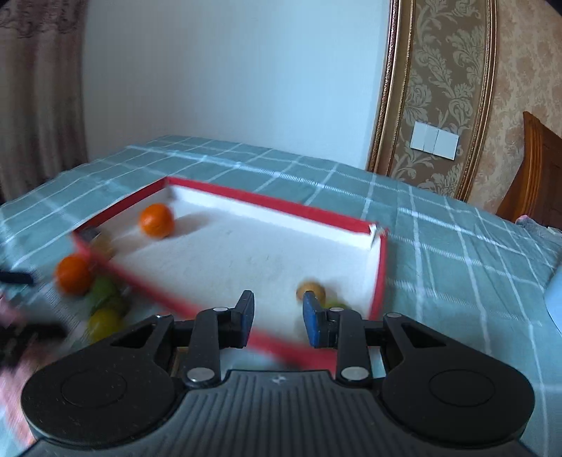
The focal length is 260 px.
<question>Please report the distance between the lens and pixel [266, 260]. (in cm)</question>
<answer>27.7 centimetres</answer>
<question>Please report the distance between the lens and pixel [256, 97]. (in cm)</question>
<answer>79.2 centimetres</answer>
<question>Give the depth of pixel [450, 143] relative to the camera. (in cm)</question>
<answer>68.5 centimetres</answer>
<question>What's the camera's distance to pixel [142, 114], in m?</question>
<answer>0.854 metres</answer>
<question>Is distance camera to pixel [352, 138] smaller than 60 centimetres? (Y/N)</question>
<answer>N</answer>
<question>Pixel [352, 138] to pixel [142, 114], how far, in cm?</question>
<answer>79.7 centimetres</answer>
